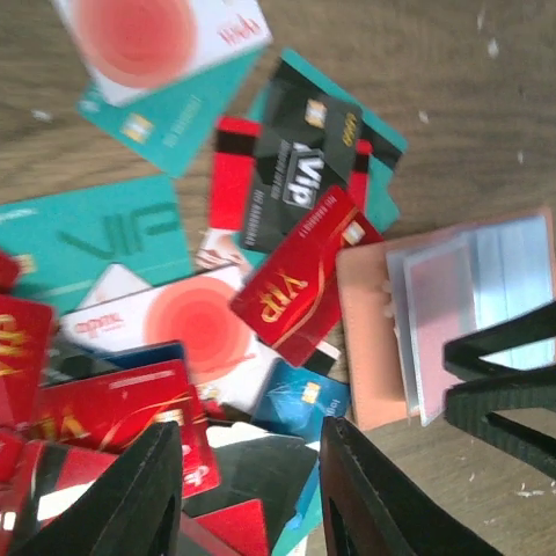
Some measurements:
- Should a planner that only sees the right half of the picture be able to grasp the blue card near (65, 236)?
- no
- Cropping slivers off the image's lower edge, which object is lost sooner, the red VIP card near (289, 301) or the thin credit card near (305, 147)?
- the red VIP card
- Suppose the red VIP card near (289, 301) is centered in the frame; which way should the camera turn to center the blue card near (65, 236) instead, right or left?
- left
